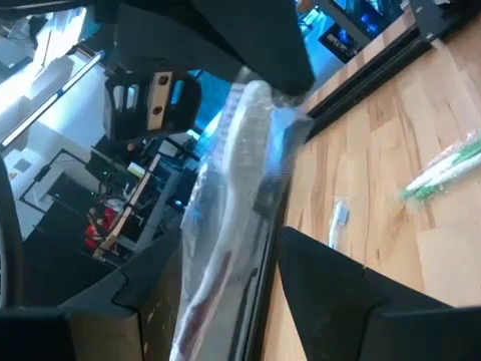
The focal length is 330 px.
[request] in gripper frame, up/down to the toothbrush at x=243, y=160?
[reply] 0.028 meters up in the wrist view.
[request] What lateral offset do the fingertips have to make up to be aligned with the toothbrush at x=243, y=160?
[reply] From here, 0.002 meters right.
